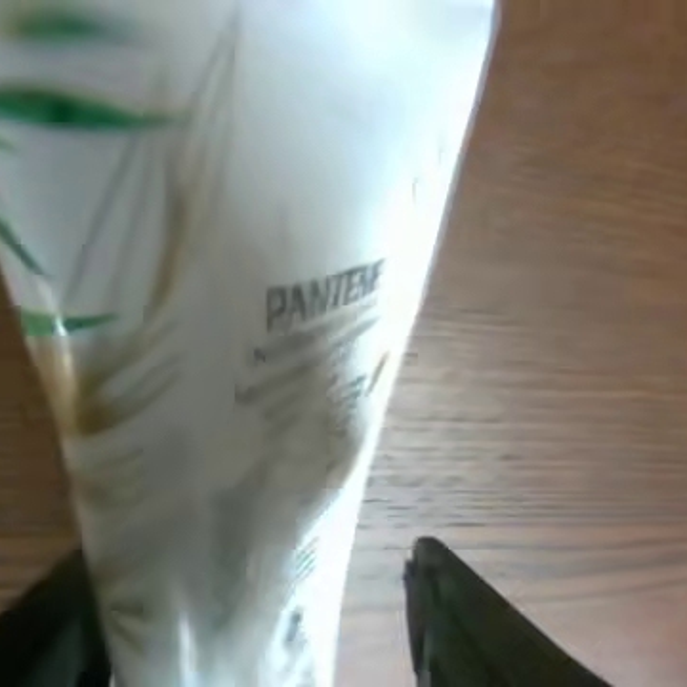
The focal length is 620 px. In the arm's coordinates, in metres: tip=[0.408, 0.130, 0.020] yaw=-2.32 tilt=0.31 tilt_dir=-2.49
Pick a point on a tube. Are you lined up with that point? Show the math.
Tube: at (208, 144)
Where the gripper would land: (216, 461)
Gap right in the image ≈ -0.001 m
Gap up in the image ≈ 0.059 m
Image right, in the arm's axes = (cos(yaw), sin(yaw)) = (cos(-2.32), sin(-2.32)) = (-0.681, -0.732)
Image up, in the arm's axes = (-sin(yaw), cos(yaw)) = (0.732, -0.681)
Move = gap right · image right + gap up · image up = -0.001 · (-0.681, -0.732) + 0.059 · (0.732, -0.681) = (0.044, -0.039) m
New position = tip + move = (0.408, 0.130) + (0.044, -0.039) = (0.452, 0.091) m
Length of the move = √(0.044² + (-0.039)²) = 0.059 m
Lined up (within 0.02 m)? 0.059 ≥ 0.02, so no
